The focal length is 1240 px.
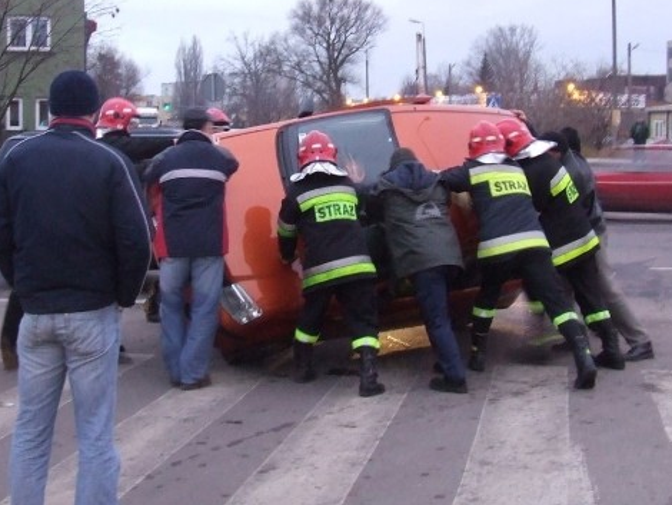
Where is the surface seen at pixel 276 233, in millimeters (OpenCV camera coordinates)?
(-407, -128, 8509)

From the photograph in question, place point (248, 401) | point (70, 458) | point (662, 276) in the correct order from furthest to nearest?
1. point (662, 276)
2. point (248, 401)
3. point (70, 458)

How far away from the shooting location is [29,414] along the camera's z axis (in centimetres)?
499

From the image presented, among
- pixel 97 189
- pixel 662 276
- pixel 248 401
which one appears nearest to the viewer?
pixel 97 189

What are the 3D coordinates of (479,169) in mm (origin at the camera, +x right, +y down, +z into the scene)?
(937, -542, 8113)

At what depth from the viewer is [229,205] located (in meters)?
8.78

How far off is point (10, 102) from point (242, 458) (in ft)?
117

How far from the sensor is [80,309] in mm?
4847

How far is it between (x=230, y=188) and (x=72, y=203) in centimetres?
411

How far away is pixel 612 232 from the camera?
18543 mm

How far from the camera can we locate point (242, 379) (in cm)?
871

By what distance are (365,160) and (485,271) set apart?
1406 mm

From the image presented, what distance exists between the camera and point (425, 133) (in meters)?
9.24

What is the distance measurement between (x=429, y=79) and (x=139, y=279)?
67.8 meters

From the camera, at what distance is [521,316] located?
10.9m

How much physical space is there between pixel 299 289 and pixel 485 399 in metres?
1.47

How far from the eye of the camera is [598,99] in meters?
46.4

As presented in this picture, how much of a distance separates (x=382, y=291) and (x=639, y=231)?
438 inches

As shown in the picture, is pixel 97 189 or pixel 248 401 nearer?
pixel 97 189

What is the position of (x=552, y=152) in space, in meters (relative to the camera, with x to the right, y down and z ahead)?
(1.48, -0.68, 8.50)

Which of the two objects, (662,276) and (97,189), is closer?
(97,189)

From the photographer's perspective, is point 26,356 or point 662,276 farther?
point 662,276

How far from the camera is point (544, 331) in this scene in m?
10.1
